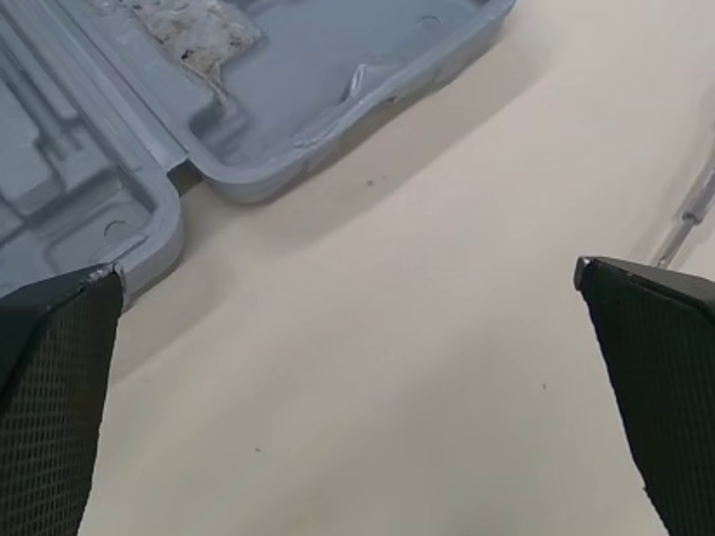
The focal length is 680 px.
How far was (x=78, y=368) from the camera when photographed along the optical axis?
0.081 metres

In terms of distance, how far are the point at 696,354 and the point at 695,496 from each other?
0.016m

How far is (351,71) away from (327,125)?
0.035 metres

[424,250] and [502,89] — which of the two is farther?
[502,89]

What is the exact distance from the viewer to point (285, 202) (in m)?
0.206

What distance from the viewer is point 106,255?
17.5cm

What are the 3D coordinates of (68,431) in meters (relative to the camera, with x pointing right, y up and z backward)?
(-0.033, -0.019, -0.076)

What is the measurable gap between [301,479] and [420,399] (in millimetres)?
38

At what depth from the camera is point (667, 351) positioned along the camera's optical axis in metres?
0.084

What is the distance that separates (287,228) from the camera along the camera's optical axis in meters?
0.203

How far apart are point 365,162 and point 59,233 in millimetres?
94

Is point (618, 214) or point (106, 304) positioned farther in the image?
point (618, 214)

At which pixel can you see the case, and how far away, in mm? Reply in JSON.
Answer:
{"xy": [247, 9], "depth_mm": 228}

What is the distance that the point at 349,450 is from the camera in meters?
0.182

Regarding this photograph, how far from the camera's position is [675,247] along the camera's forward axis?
207mm

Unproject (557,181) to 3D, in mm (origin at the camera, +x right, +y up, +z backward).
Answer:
(61, 27, -213)

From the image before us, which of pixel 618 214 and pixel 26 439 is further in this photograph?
pixel 618 214

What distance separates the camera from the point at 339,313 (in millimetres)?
194
